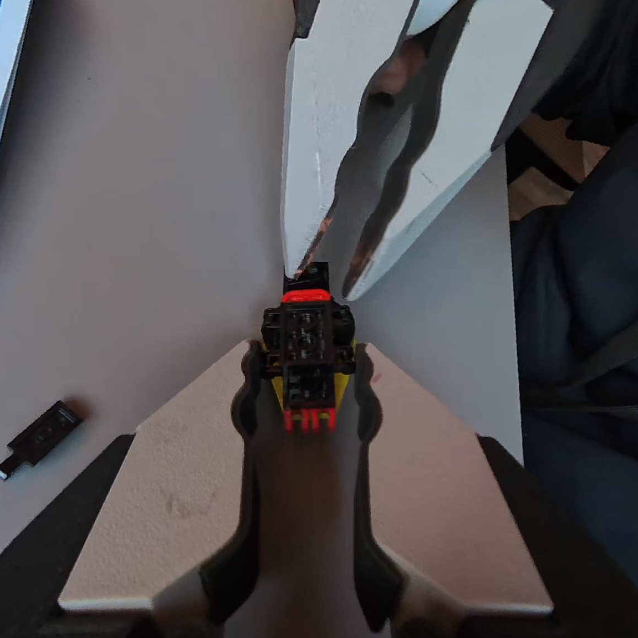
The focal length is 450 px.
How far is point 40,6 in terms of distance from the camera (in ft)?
0.533

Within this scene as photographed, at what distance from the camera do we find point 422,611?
0.061 meters

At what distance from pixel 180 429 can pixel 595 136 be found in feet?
1.378

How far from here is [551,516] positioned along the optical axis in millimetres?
73

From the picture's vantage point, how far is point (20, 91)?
0.146 metres

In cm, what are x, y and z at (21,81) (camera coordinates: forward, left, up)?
(14.8, 9.1, 7.0)

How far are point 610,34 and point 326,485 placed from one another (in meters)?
0.355

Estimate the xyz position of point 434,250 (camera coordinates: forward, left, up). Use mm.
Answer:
(241, -59, 32)

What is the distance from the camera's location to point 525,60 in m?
0.151

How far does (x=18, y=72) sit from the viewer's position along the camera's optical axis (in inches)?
5.85

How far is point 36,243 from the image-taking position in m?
0.131

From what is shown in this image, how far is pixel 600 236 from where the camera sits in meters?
0.264

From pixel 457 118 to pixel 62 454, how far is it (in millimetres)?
150

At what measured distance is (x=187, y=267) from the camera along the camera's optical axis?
6.10 inches

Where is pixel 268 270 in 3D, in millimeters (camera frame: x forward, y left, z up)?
(174, 20, 16)
